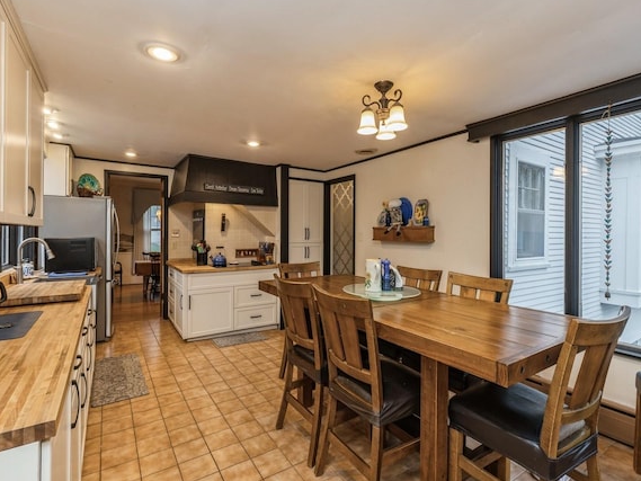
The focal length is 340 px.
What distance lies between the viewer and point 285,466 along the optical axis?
1.96 m

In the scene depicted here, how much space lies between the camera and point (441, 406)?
158 centimetres

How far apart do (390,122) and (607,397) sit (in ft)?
7.96

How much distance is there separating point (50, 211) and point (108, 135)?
114 cm

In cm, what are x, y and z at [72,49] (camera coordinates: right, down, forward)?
(-137, -106, 182)

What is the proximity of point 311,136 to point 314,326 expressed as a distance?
87.2 inches

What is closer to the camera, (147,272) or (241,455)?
(241,455)

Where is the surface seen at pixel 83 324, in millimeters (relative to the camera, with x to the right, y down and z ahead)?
(-1304, 463, 1868)

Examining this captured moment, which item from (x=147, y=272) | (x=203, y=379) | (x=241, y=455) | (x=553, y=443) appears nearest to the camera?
(x=553, y=443)

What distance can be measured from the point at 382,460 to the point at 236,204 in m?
3.60

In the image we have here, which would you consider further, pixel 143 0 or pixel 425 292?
pixel 425 292

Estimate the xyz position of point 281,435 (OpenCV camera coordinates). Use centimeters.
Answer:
(-26, 129, 227)

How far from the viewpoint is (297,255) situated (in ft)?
16.6

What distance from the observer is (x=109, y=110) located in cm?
276

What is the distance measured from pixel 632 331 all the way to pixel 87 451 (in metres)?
3.66

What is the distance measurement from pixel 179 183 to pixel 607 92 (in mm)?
4479

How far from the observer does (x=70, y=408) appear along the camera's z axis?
4.17ft

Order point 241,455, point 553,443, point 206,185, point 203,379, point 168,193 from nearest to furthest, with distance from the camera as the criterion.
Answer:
point 553,443
point 241,455
point 203,379
point 206,185
point 168,193

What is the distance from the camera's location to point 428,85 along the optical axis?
2.26 metres

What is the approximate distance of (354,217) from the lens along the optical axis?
15.6 feet

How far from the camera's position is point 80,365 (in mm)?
1616

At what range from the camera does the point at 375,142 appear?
12.1 ft

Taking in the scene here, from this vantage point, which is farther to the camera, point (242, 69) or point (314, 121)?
point (314, 121)
